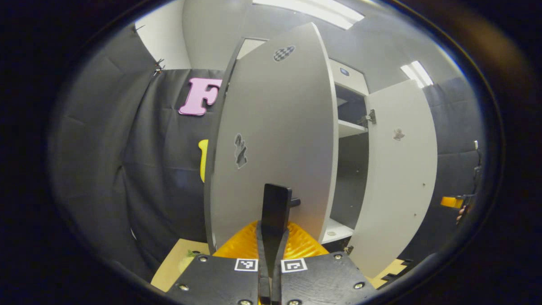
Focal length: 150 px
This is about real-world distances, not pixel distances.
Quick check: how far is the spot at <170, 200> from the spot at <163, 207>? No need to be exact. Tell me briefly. roughly 8 cm
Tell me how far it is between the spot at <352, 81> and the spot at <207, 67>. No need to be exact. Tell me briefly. Somewhere around 101 cm.
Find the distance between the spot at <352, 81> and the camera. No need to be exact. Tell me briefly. Somewhere near 35 cm.
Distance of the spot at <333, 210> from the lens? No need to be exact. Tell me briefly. Maybe 44 cm.
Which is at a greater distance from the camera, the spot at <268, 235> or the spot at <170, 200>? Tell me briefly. Probably the spot at <170, 200>.
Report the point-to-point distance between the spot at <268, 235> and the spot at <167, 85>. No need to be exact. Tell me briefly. ~102 cm
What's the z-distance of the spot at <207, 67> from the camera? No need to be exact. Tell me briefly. The camera is 84 cm from the spot at <207, 67>.
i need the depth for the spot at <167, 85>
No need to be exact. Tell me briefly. The camera is 64 cm from the spot at <167, 85>.
